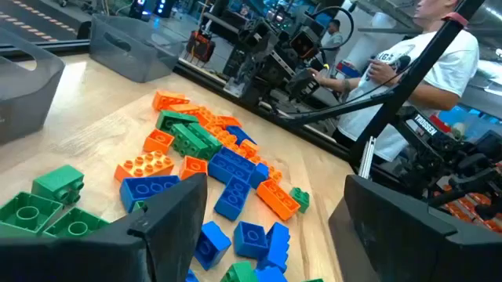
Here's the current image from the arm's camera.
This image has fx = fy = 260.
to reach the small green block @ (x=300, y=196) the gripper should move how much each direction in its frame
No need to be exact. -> 7 cm right, 18 cm down, 28 cm forward
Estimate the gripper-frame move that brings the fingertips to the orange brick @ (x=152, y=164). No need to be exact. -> 14 cm left, 8 cm down, 19 cm forward
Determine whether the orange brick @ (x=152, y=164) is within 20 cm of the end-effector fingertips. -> No
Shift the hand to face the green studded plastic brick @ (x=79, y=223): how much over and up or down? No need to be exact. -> 15 cm left, 8 cm down
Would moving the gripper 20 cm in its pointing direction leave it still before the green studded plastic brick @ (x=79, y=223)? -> No
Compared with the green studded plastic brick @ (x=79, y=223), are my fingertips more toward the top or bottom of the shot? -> Top
